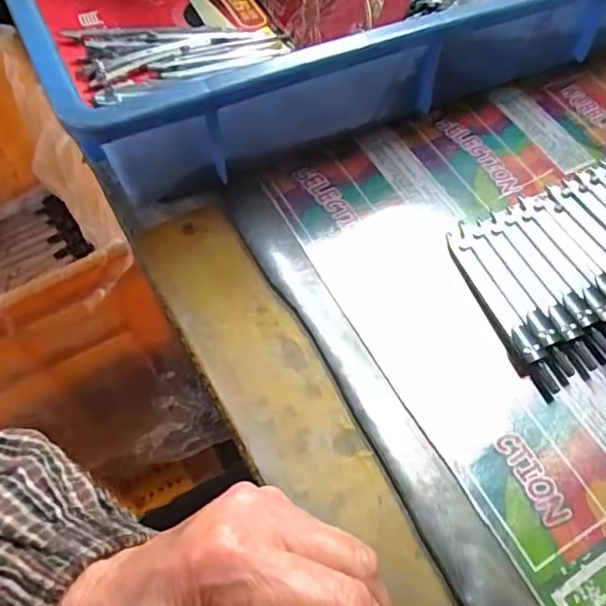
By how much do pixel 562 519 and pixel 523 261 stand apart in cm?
14.7

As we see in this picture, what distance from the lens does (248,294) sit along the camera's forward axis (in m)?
0.331

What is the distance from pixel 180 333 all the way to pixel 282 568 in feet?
0.550

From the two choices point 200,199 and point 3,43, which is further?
point 3,43

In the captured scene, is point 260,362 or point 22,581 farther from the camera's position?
point 260,362

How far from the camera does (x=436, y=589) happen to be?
24.1 centimetres

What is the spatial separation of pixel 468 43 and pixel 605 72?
0.507 feet

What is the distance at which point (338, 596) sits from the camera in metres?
0.172

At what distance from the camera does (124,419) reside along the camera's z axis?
648 mm

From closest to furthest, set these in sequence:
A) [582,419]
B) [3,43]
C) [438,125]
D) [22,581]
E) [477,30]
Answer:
[22,581], [582,419], [477,30], [438,125], [3,43]

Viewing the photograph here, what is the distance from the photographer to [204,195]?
0.371 metres

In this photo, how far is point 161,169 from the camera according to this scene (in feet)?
1.128

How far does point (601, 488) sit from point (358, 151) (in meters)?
0.253

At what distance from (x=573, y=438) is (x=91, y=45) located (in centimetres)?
41.2

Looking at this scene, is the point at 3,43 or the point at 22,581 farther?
the point at 3,43

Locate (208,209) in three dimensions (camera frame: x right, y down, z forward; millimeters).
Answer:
(-55, -57, 366)

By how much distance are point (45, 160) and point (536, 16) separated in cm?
49.7

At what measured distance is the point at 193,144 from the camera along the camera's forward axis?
0.333 meters

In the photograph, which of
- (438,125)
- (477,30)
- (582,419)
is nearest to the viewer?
(582,419)

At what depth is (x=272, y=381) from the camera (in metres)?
0.298

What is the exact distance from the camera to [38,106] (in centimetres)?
59.9

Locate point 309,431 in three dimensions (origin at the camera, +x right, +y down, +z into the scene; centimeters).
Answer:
(0.5, 6.4, 28.3)

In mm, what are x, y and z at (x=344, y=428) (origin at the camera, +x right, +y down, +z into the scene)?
(23, 63, 284)
